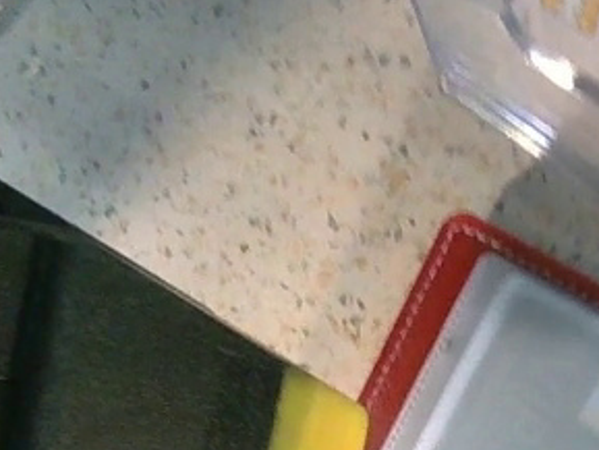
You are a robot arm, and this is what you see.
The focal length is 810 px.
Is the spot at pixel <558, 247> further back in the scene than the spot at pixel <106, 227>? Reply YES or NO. NO.
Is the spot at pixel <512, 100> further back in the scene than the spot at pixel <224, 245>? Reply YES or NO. NO.
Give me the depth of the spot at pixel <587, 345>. About 14.7 cm.
